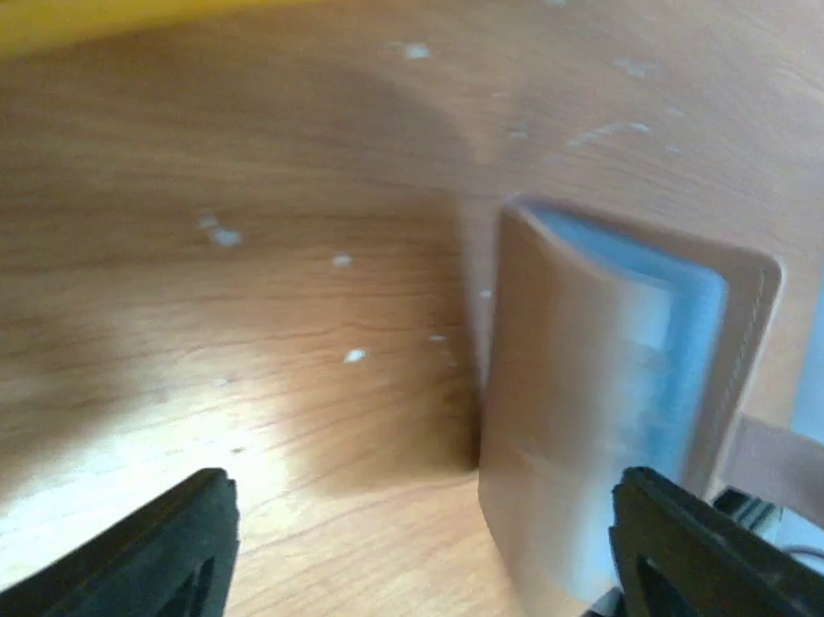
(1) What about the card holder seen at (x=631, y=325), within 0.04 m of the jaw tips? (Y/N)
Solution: N.
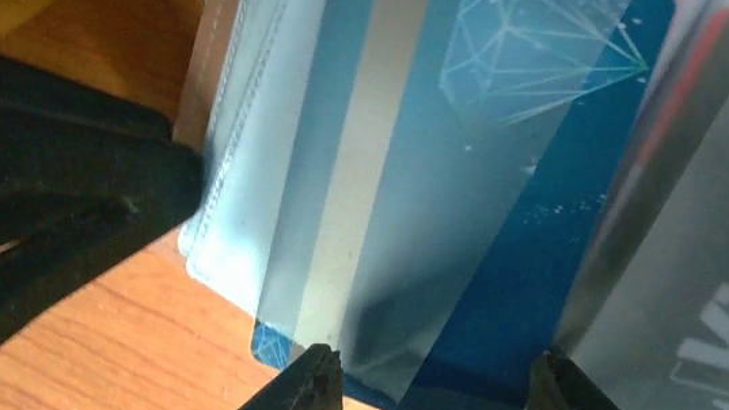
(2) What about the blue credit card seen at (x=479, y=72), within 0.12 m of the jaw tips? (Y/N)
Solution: Y.
